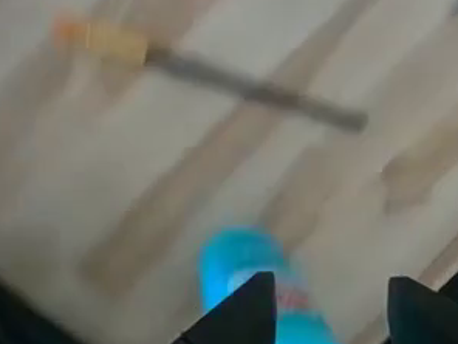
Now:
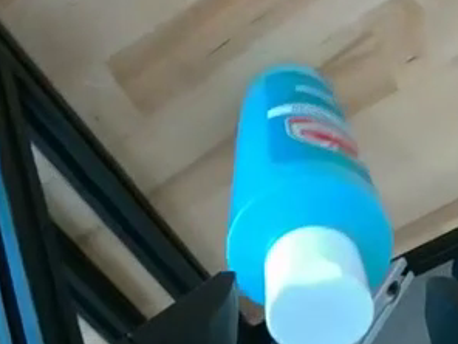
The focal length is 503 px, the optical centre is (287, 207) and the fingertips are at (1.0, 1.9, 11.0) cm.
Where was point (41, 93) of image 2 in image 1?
[18, 308]
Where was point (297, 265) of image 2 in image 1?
out of view
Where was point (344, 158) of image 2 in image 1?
[301, 314]
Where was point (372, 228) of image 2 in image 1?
out of view
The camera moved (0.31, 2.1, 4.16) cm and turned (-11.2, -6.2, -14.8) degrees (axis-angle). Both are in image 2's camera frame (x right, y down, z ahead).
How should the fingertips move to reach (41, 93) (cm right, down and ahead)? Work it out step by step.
In image 1: (18, 308)
Lens distortion: small
Corrected for the turn = (18, 308) rotated by (11.2, 6.2, 14.8) degrees = (82, 146)
Shift in y = 146 - 93 = 53 px
Pixels from centre = 146 - 207 = -61 px
Depth = (focal length · move down - pixels from centre · move ahead) / shift = (503 · 2.1 - (-61) · 4.16) / 53 = (1056.3 - (-253.76)) / 53 = 1310.06 / 53 = 24.7 cm
Right of the camera = (x - centre x) · depth / focal length = (41 - 287) · 24.7 / 503 = -12.1 cm
Down from the camera = (y - centre y) · depth / focal length = (93 - 207) · 24.7 / 503 = -5.6 cm
From the fingertips = (right, down, depth) - fingertips = (-12.1, -5.6, 24.7) - (1.0, 1.9, 11.0) = (-13.1, -7.5, 13.7) cm
If I closed now, would that point be between the fingertips? no
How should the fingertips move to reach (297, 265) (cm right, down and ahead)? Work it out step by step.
In image 1: out of view, so can't triangulate
Depth ≈ 12.2 cm
Right of the camera = (x - centre x) · depth / focal length = (297 - 287) · 12.2 / 503 = 0.2 cm
Down from the camera = (y - centre y) · depth / focal length = (265 - 207) · 12.2 / 503 = 1.4 cm
From the fingertips = (right, down, depth) - fingertips = (0.2, 1.4, 12.2) - (1.0, 1.9, 11.0) = (-0.8, -0.5, 1.2) cm
If I closed now, would that point be between the fingertips? maybe
